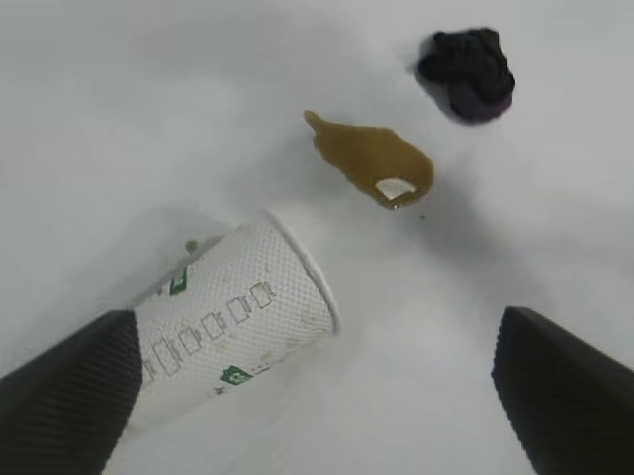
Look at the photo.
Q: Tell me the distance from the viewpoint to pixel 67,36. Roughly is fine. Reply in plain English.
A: I'd say 36 cm.
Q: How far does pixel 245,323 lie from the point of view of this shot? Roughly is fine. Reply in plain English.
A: Depth: 26 cm.
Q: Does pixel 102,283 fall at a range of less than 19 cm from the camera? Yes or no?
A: No
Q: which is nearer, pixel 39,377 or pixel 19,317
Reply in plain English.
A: Pixel 39,377 is nearer the lens.
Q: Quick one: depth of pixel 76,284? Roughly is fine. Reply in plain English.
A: Looks like 33 cm.
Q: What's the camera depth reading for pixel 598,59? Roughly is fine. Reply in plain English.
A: Roughly 48 cm from the viewpoint.
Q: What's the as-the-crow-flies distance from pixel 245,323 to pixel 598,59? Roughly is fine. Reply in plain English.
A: The distance is about 43 cm.
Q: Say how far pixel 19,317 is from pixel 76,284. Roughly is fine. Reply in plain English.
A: Estimated: 4 cm.
